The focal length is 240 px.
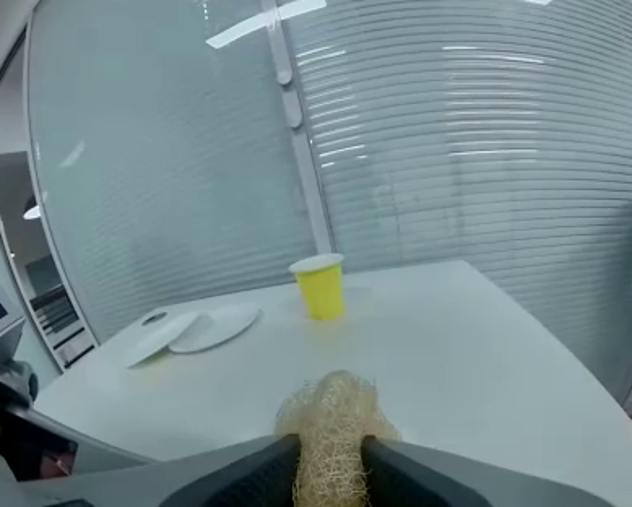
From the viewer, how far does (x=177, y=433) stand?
0.518 feet

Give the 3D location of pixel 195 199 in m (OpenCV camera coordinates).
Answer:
(-0.291, -0.140, 0.583)

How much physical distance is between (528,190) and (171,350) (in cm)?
72.1

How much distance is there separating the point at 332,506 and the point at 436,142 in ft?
1.832

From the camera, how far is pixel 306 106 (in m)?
0.489

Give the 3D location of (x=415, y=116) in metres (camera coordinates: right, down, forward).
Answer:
(0.187, -0.279, 0.452)

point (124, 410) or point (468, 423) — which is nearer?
point (468, 423)

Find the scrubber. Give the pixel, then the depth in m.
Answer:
(332, 467), 0.070 m

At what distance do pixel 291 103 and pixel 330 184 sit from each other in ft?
0.599

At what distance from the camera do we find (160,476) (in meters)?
0.047

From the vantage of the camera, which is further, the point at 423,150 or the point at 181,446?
the point at 423,150

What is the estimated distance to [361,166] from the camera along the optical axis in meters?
0.497

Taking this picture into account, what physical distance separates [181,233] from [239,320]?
14.78 inches

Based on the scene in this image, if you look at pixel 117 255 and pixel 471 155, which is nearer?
pixel 471 155

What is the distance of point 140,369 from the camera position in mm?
282

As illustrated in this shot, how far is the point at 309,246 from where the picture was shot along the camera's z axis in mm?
555

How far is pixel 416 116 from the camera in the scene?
0.452 metres

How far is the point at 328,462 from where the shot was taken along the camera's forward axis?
0.071 meters
